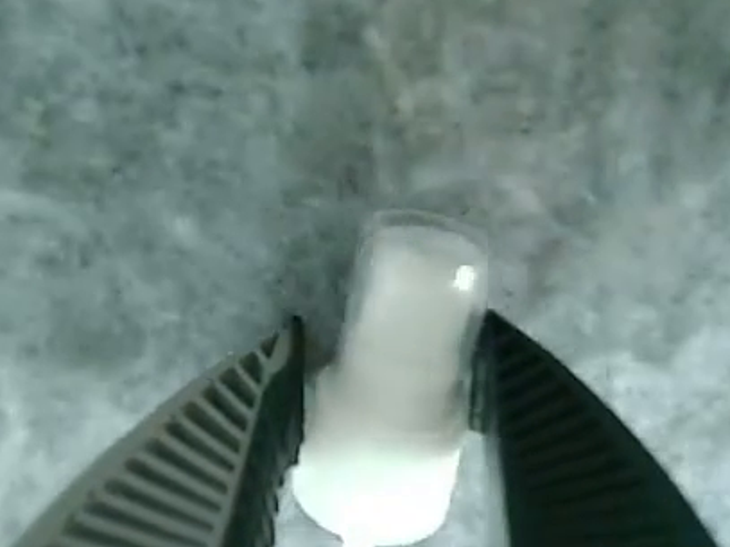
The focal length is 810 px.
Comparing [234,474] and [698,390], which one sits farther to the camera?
[698,390]

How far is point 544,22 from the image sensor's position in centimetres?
11.6

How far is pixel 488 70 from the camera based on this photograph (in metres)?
0.119

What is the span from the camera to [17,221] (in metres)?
0.127

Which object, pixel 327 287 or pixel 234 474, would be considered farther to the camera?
pixel 327 287

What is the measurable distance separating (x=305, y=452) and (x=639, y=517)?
0.057m

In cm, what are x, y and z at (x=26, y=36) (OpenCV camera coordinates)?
(-4.7, -3.3, 11.5)

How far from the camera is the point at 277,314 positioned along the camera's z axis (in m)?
0.136

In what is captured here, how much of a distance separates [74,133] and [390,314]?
0.177 feet

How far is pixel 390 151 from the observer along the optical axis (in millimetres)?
124

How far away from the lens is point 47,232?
12.9 cm

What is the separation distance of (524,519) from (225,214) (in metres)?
0.066

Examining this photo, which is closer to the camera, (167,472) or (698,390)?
(167,472)

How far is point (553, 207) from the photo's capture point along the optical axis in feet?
0.423

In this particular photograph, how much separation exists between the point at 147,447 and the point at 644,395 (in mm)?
90

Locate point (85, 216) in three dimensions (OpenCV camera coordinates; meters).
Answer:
(-0.043, -0.009, 0.127)

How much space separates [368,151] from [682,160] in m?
0.050

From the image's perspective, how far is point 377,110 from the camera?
0.121 m

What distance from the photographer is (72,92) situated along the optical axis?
0.389 feet

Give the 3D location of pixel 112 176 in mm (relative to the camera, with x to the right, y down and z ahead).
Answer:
(-38, -15, 125)

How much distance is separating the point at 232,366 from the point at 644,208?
7.0 cm
